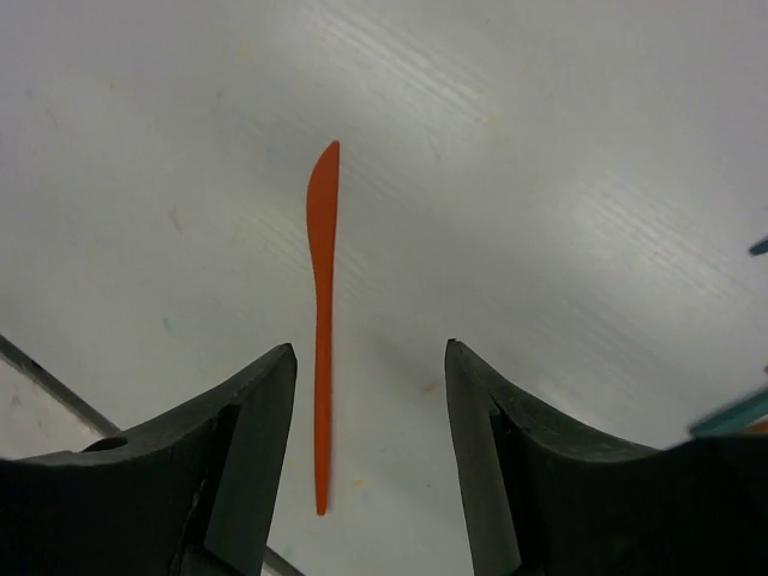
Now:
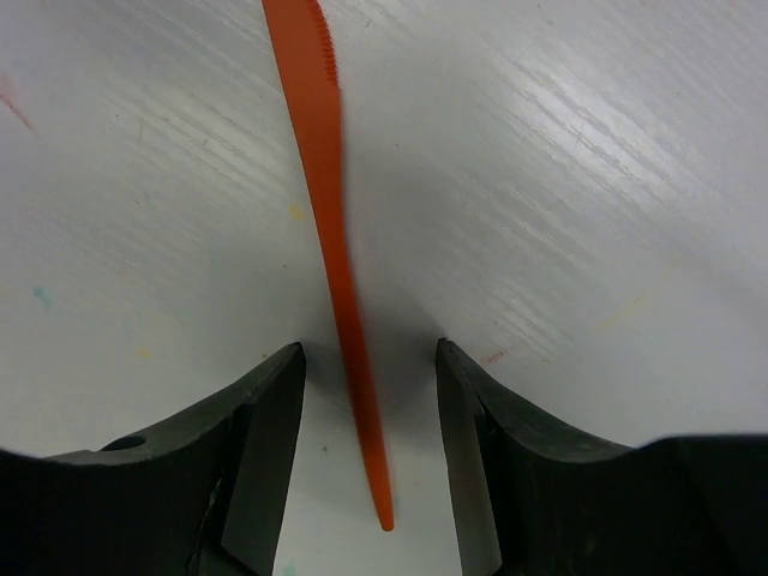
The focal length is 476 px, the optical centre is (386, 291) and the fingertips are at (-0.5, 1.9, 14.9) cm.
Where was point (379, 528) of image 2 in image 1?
[315, 512]
